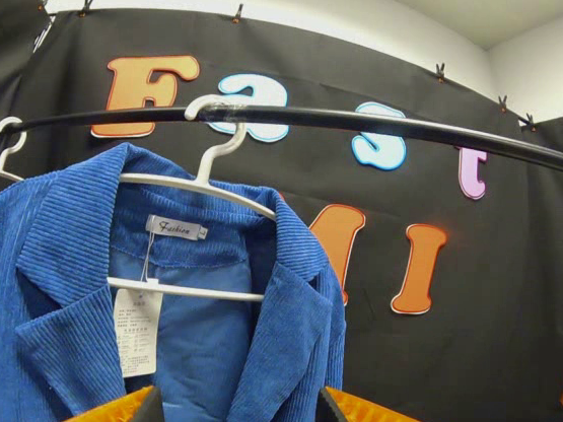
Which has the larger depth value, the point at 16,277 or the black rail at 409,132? The black rail at 409,132
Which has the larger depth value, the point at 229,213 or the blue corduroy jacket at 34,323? The point at 229,213
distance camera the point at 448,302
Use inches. 31.1 inches
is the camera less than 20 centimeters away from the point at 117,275 No
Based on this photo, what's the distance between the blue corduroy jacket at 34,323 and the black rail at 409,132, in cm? 31.3 centimeters
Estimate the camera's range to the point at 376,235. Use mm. 814 millimeters
